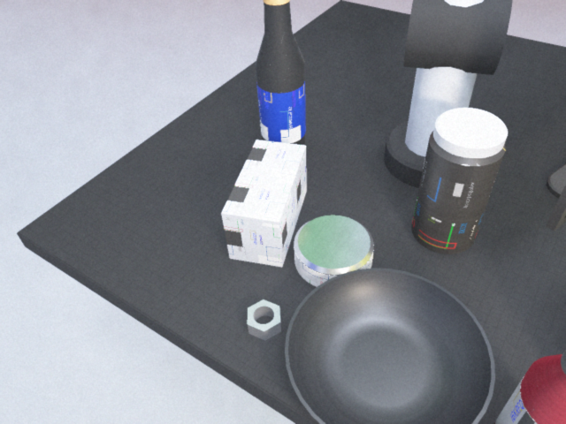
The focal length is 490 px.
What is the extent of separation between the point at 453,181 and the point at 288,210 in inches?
6.76

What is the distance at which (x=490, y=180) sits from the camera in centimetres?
47.2

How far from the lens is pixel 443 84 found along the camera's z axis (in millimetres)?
543

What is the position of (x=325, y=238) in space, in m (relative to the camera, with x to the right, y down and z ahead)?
(0.045, 0.028, 0.526)

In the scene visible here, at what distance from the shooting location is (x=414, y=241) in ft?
1.848

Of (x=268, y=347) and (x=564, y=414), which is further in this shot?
(x=268, y=347)

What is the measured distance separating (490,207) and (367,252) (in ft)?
0.632

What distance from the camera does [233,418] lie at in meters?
1.318

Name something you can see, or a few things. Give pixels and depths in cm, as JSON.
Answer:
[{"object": "jar", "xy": [457, 178], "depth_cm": 46.6}, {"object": "nut", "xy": [263, 311], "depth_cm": 49.5}, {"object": "bowl", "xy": [388, 352], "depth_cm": 46.1}, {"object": "box", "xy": [265, 203], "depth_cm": 51.2}]

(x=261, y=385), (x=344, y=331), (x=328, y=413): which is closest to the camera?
(x=328, y=413)

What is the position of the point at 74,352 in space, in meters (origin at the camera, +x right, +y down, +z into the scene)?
(-0.628, 0.425, 1.480)

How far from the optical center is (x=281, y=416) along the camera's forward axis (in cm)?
131.6

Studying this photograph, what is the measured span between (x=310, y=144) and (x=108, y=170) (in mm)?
285

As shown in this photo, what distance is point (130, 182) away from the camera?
26.00 inches

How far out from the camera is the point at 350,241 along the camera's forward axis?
521 millimetres

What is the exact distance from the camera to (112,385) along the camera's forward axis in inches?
55.11

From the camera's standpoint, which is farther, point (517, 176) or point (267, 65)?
point (517, 176)

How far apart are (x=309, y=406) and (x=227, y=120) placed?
479mm
